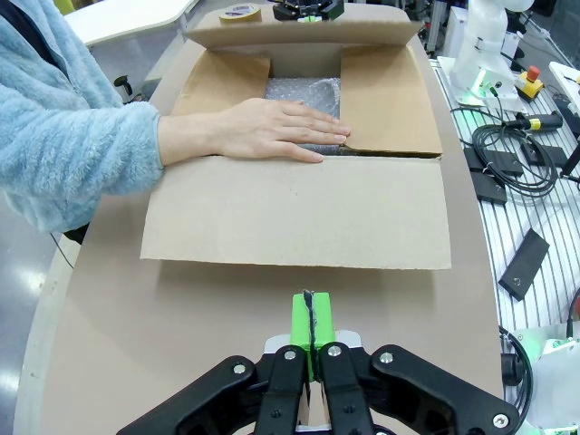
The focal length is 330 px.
| deeper of point (276, 412) and point (5, 246) | point (5, 246) |
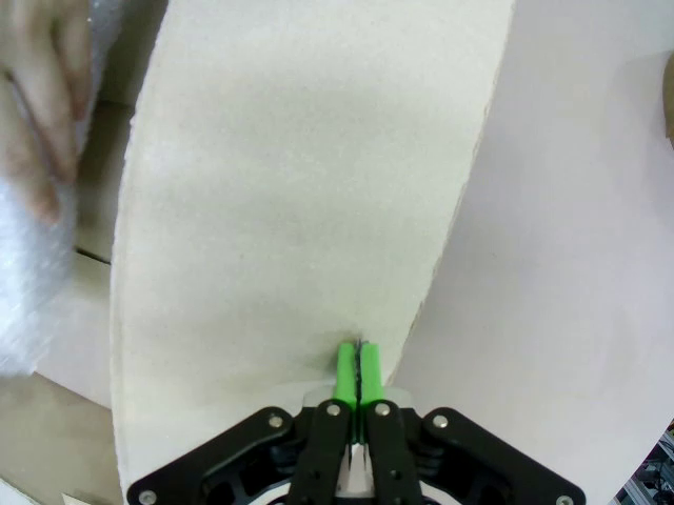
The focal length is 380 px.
| deeper of point (33, 429) and point (246, 187) | point (33, 429) |
